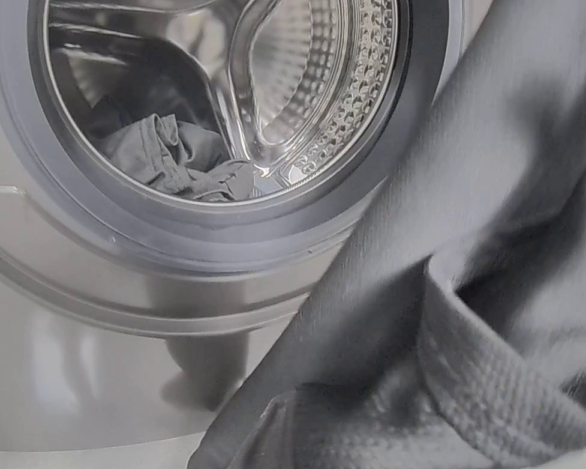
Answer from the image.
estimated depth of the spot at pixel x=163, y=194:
0.264 meters
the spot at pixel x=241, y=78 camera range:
0.427 meters
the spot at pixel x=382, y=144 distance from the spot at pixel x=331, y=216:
0.088 meters
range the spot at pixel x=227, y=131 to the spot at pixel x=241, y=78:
0.083 meters
